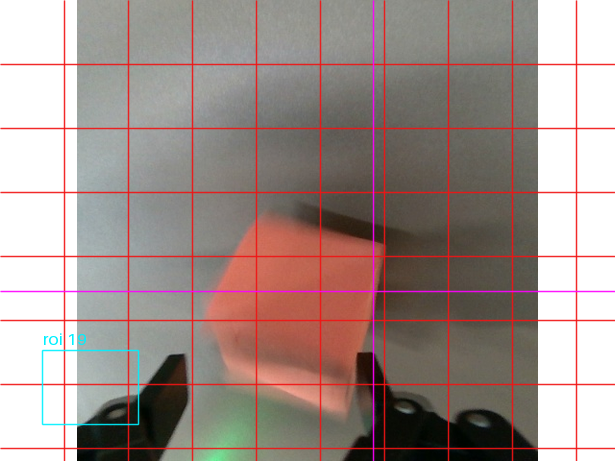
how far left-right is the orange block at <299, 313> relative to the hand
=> Right by 1.2 centimetres.
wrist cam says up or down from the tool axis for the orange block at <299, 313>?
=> Up.
